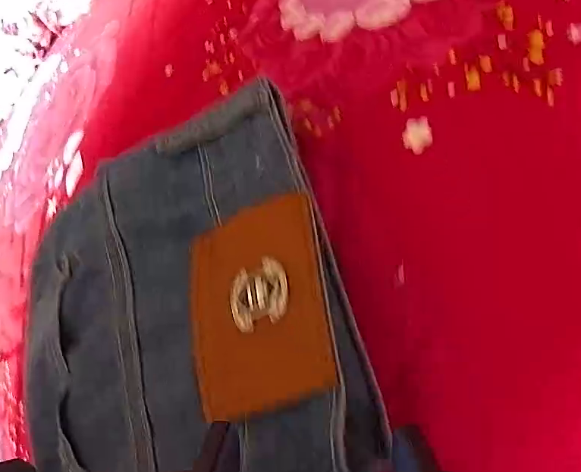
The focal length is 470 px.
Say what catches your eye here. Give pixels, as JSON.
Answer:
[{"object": "jeans", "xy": [177, 339]}]

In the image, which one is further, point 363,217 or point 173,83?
point 173,83

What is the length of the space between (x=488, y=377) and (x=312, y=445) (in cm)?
6.1

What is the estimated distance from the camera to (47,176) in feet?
1.52

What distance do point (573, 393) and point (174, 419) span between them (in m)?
0.15

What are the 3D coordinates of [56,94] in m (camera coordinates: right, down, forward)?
(-0.312, -0.202, 0.555)

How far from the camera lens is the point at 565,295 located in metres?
0.13

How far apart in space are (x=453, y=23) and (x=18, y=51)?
76.4cm

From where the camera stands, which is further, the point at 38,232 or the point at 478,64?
the point at 38,232

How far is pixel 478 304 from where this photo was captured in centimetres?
14.4

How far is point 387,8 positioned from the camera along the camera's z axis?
0.22m

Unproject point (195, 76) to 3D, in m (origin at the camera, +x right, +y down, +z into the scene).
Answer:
(-0.067, -0.115, 0.316)

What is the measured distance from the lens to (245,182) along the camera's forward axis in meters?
0.19

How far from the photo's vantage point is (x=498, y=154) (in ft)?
0.51

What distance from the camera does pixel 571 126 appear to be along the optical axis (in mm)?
142

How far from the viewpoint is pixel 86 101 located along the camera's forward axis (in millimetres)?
456

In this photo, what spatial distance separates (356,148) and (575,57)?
0.10 meters
